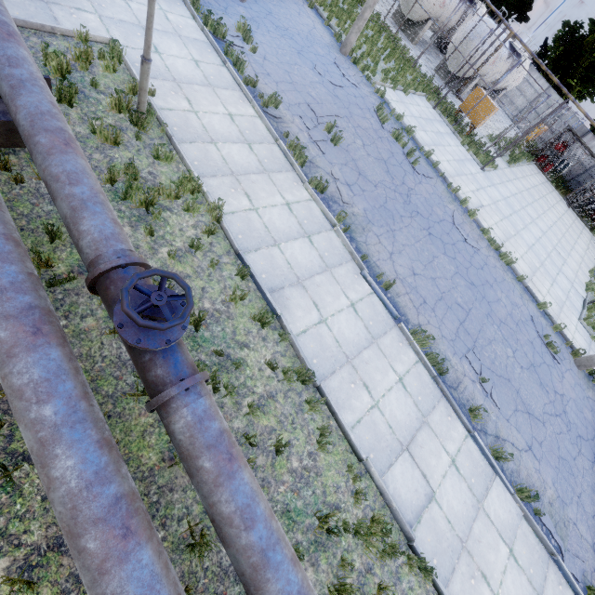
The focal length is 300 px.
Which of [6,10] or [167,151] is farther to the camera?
[167,151]

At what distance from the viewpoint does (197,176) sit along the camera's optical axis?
5.94 meters

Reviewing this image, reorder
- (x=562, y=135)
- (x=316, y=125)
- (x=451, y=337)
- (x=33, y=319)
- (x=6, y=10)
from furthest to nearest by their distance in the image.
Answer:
(x=562, y=135) > (x=316, y=125) > (x=451, y=337) > (x=6, y=10) > (x=33, y=319)

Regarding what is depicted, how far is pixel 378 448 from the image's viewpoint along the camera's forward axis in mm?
5656

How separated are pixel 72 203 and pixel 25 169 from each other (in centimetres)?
215

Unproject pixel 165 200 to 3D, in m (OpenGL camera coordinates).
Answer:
(-2.55, 1.88, -5.76)

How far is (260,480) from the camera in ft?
14.5

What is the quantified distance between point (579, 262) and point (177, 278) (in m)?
25.6

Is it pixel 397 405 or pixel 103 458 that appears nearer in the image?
pixel 103 458

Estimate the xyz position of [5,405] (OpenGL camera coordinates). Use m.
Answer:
(-3.37, -1.25, -3.43)

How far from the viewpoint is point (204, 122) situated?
24.0 ft

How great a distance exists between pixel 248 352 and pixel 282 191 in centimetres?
440

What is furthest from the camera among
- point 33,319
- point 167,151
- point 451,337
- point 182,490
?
point 451,337

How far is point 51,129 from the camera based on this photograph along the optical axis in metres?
3.82

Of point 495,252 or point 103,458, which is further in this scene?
point 495,252

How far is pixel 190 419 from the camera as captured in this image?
315cm

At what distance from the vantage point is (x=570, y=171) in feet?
97.6

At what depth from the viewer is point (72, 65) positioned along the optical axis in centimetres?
609

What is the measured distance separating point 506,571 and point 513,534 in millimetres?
774

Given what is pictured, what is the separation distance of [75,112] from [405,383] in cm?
868

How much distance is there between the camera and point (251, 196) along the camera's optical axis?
698 cm

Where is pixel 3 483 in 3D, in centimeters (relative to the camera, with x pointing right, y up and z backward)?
(-313, -198, -317)

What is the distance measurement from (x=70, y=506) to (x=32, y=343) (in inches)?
57.6
